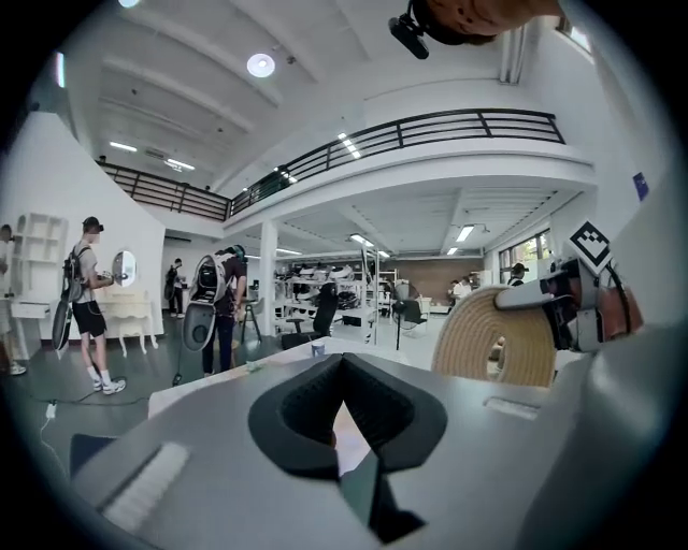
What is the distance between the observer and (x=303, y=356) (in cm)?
88.7

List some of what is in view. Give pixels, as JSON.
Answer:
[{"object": "lid", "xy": [504, 338]}]

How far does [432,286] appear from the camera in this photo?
221.03 inches

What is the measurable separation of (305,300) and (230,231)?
322.2cm

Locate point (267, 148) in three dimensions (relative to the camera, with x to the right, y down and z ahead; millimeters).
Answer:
(-2183, -3572, 3694)

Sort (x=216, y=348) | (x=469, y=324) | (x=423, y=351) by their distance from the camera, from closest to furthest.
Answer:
1. (x=469, y=324)
2. (x=216, y=348)
3. (x=423, y=351)

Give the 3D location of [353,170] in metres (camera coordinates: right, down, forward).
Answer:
(0.128, -1.420, 1.998)

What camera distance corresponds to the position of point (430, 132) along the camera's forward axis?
1704 mm

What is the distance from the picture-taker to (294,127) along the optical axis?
323.4cm

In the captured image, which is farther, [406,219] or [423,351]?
[406,219]

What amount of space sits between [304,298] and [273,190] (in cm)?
261.2

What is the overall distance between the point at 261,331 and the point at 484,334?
3.553 metres

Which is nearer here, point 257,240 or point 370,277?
point 370,277

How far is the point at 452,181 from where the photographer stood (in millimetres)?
1537

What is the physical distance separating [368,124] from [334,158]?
3.139 ft

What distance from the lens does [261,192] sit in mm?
3588

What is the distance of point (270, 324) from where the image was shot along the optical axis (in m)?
2.998

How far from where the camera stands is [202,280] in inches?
50.13
